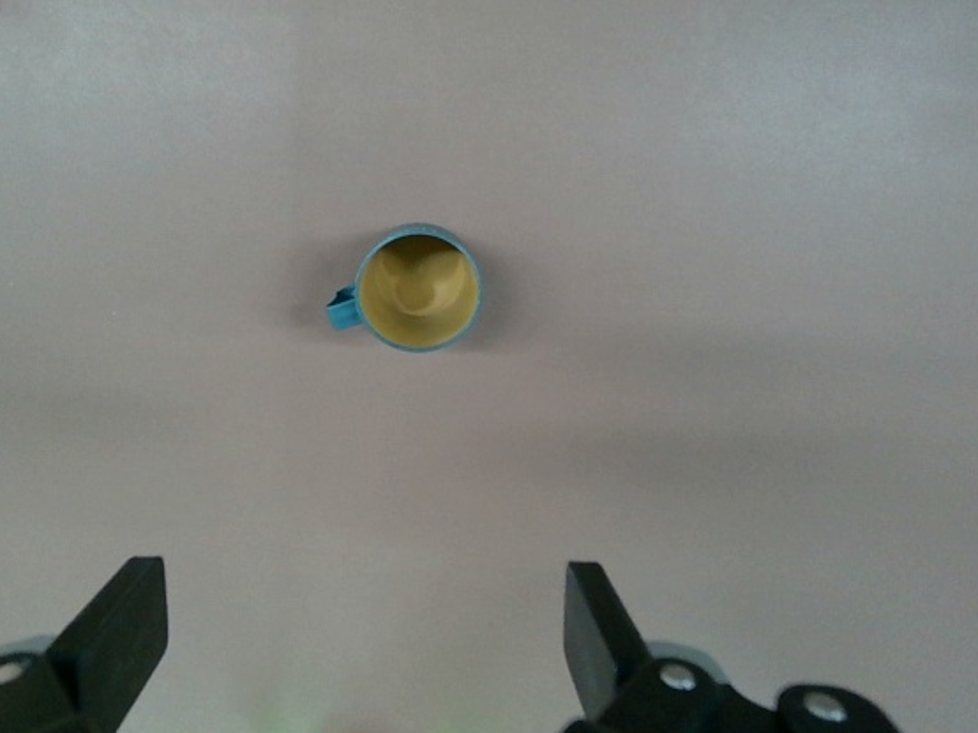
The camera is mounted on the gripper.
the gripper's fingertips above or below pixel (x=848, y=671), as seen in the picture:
above
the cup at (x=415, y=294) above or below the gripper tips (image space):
above
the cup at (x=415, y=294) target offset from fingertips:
right by 0.013 metres, up by 0.042 metres, forward by 0.383 metres
